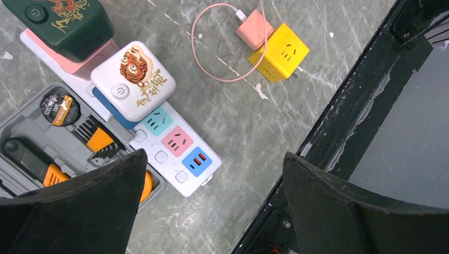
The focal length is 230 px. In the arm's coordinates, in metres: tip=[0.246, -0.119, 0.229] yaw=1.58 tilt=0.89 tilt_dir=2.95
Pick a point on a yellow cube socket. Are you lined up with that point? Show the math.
Yellow cube socket: pixel (287, 50)
Where the gripper would land if lowered vertically: (188, 137)
Gap right in the image ≈ 0.140 m
Gap up in the image ≈ 0.128 m
Image right, in the arm's axes = (cos(yaw), sin(yaw)) = (cos(1.58), sin(1.58)) = (-0.009, 1.000)
Image up, in the arm's axes = (-sin(yaw), cos(yaw)) = (-1.000, -0.009)
Move = gap right × image right + gap up × image up = 0.140 × (-0.009, 1.000) + 0.128 × (-1.000, -0.009) = (-0.129, 0.139) m
Goal = tip + move = (0.246, -0.119) + (-0.129, 0.139) = (0.117, 0.020) m
Distance to move = √((-0.129)² + 0.139²) = 0.190 m
Lined up (within 0.02 m)? 0.190 ≥ 0.02, so no
